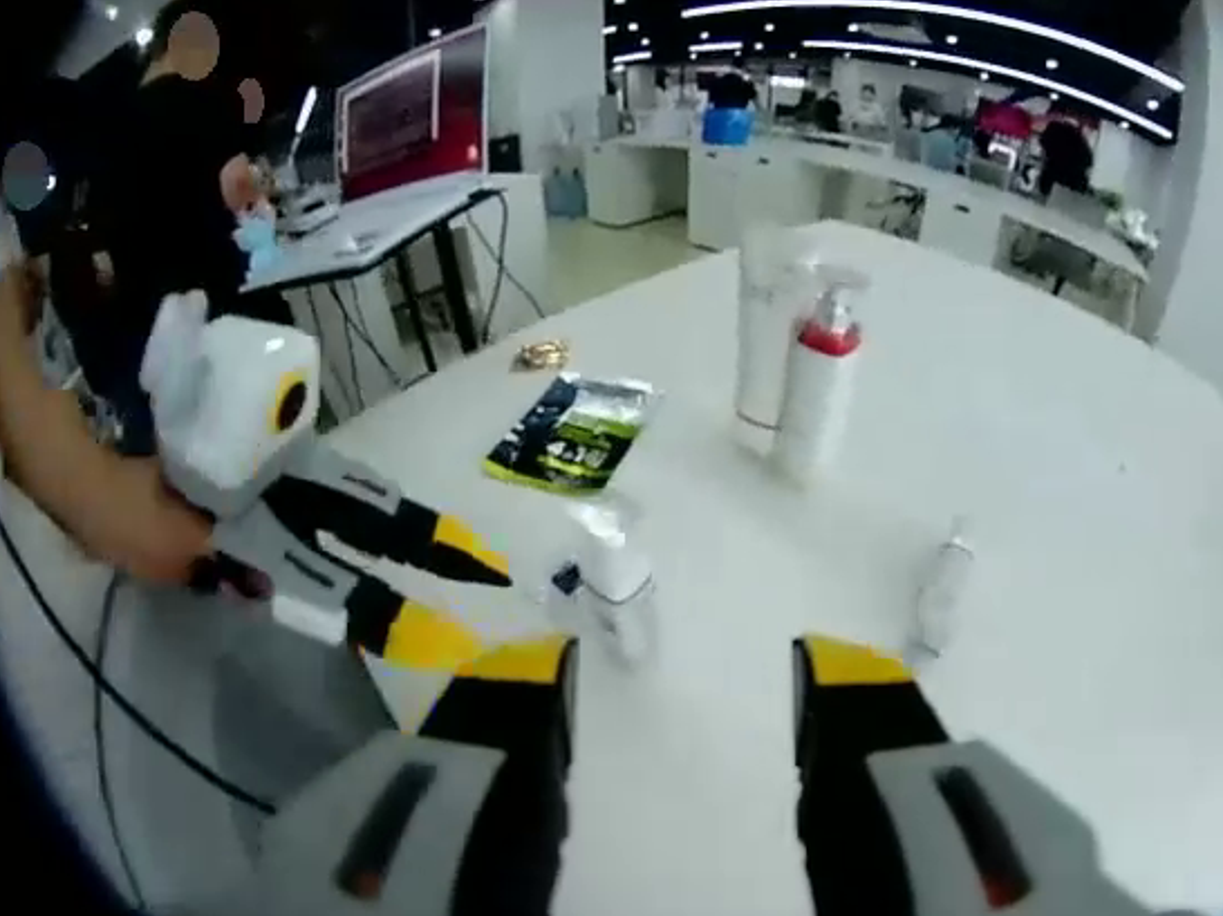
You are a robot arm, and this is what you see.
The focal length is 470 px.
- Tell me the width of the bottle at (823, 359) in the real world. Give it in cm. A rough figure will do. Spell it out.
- five centimetres
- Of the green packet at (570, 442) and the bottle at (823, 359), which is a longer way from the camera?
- the green packet
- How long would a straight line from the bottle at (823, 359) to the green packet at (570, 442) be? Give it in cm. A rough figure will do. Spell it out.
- twenty-three centimetres
